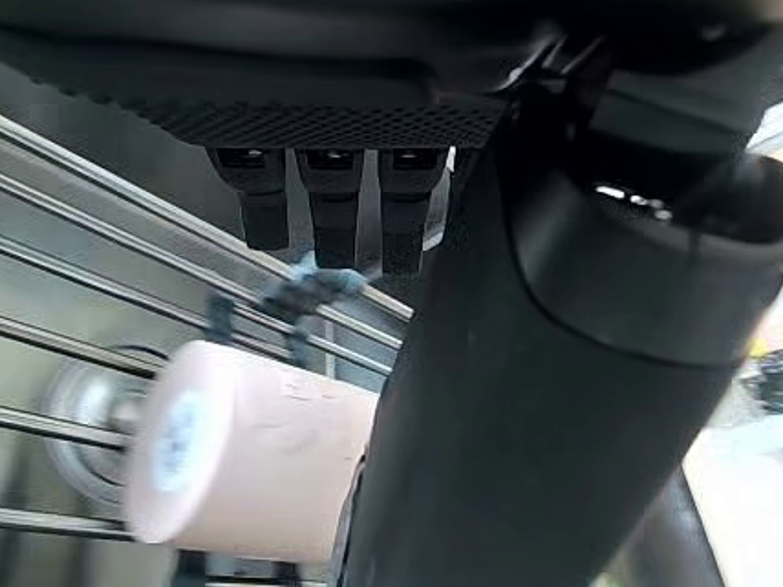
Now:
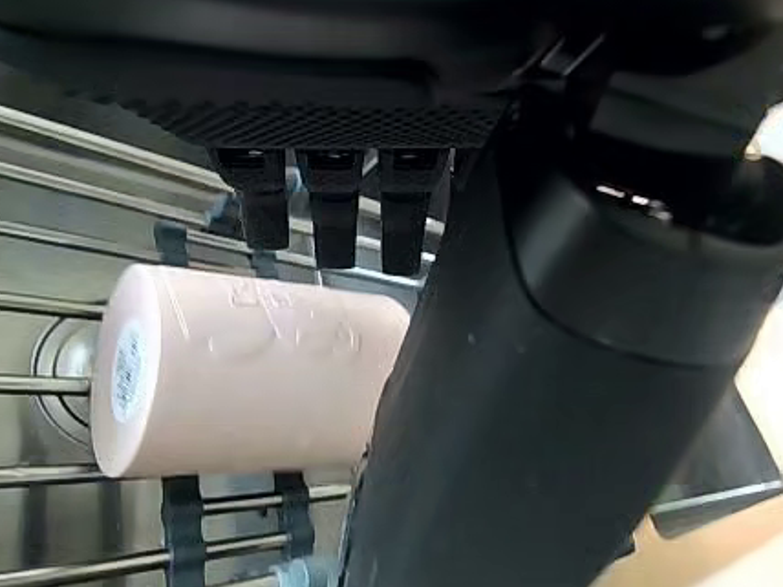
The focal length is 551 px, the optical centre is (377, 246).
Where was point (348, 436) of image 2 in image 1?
hidden
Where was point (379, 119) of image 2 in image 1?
on the gripper
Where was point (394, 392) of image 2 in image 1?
on the gripper
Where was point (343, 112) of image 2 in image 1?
on the gripper
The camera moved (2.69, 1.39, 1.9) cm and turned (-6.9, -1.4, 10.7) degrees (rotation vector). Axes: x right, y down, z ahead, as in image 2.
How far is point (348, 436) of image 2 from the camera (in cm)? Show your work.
In image 1: hidden, so can't triangulate
Depth by eye ≈ 19.2 cm
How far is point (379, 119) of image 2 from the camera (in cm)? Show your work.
In image 1: it moves with the camera, so can't triangulate
Depth by eye ≈ 7.6 cm
